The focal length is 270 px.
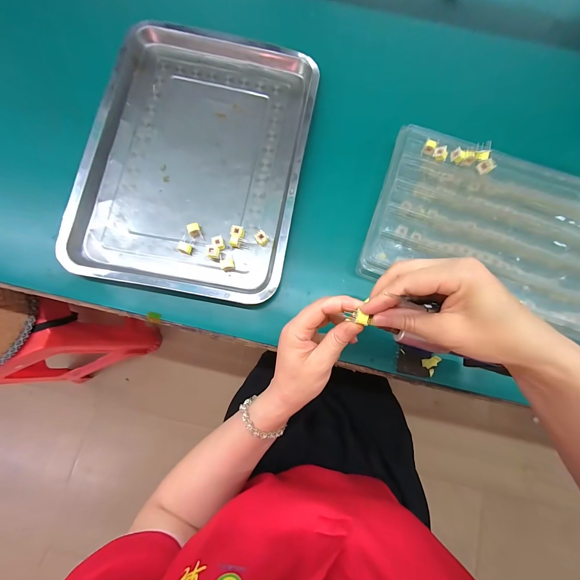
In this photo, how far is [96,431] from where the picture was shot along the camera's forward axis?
961mm

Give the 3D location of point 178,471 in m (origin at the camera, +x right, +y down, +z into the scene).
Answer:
(-0.126, 0.204, 0.303)

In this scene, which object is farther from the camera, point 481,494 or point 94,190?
point 481,494

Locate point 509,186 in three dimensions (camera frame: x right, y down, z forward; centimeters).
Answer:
(30.2, -14.3, 35.9)

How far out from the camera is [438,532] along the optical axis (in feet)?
3.288

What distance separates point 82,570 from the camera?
243 millimetres

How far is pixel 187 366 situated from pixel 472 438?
1084mm

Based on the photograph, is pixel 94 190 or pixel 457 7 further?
pixel 457 7

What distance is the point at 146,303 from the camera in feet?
1.164

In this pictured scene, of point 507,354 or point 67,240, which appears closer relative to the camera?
point 507,354

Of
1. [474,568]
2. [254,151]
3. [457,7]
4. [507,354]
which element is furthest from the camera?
[474,568]

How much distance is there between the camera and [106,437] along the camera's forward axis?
0.969 metres

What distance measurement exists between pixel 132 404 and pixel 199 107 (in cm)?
100.2

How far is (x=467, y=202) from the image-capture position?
0.368 m

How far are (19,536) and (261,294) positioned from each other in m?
1.963

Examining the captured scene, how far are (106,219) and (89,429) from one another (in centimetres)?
96.2

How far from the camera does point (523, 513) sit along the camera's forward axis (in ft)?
2.734

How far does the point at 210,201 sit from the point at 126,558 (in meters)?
0.395

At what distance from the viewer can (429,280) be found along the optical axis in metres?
0.193

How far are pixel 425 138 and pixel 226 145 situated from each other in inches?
11.05

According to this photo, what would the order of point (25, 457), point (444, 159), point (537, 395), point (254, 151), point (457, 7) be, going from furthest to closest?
point (25, 457) → point (457, 7) → point (254, 151) → point (444, 159) → point (537, 395)

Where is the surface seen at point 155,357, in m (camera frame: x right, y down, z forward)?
(-0.499, 0.247, 0.995)

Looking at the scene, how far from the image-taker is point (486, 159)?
0.339 m
